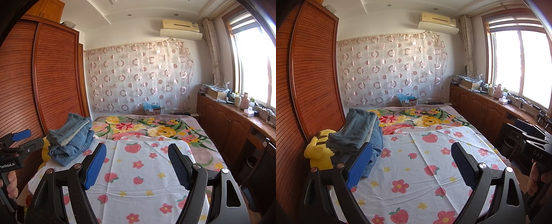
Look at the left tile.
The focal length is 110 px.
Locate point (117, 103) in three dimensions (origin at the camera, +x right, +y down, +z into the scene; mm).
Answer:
(-438, -309, 2267)

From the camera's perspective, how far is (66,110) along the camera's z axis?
105.1 centimetres

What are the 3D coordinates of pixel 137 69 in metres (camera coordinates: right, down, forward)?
(0.005, -0.967, 1.970)

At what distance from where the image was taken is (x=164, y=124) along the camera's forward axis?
1.309 metres

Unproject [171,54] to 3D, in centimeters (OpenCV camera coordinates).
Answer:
(68.4, -124.4, 176.5)

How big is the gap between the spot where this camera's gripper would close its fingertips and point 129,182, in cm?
25.6

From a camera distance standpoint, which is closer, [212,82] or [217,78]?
[217,78]

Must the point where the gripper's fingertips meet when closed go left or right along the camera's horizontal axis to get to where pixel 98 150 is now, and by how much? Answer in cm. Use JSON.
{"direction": "left", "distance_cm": 4.0}

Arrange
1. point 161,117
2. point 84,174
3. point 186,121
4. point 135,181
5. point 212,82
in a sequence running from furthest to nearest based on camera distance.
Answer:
point 212,82
point 161,117
point 186,121
point 135,181
point 84,174

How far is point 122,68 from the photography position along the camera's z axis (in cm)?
199.2

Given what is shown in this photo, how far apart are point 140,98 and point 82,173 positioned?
2159mm

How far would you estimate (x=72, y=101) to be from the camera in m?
1.150

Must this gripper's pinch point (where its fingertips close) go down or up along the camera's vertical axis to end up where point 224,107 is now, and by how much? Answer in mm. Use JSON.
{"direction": "up", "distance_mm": 176}

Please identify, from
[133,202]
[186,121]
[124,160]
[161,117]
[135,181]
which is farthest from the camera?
[161,117]

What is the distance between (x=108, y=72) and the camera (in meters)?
2.042

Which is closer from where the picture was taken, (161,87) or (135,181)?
(135,181)

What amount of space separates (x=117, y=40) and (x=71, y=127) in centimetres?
214.7

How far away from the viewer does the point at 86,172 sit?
0.067m

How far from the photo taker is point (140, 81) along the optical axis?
6.750ft

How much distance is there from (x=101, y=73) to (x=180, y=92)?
1714 mm

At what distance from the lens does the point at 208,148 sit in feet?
2.484

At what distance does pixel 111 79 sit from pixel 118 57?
505 mm

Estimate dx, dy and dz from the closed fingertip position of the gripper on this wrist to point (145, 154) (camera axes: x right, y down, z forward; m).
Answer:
(0.036, 0.122, 0.313)

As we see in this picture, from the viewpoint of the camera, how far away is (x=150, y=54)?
1.831 m

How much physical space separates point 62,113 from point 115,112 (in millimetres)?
1414

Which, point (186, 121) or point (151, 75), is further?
point (151, 75)

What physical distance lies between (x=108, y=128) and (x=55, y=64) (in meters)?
1.003
